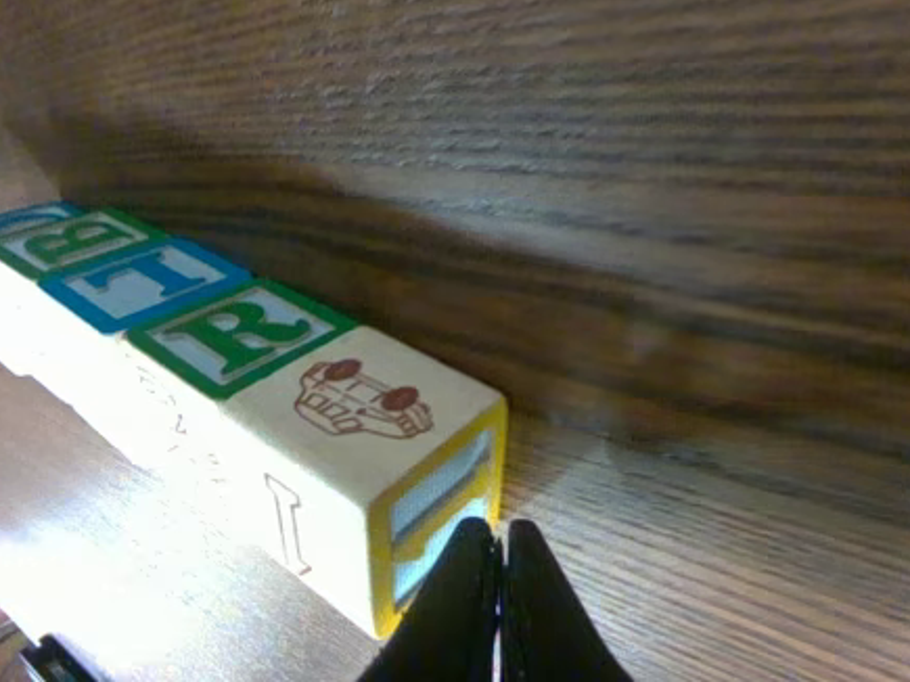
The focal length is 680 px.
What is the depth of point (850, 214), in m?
0.066
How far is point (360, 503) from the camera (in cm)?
8.3
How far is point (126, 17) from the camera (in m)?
0.131
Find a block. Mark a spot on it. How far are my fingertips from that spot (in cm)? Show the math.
Where the fingertips would meet: at (492, 552), depth ≈ 9.5 cm
Block: at (354, 432), depth ≈ 9.3 cm
Forward = object depth − fingertip depth = 9.3 − 9.5 = -0.2 cm
Right of the fingertips ≈ -1.9 cm
Down from the fingertips ≈ -1.7 cm
Total distance = √(forward² + right² + down²) = √((-0.2)² + (-1.9)² + (-1.7)²) = 2.6 cm
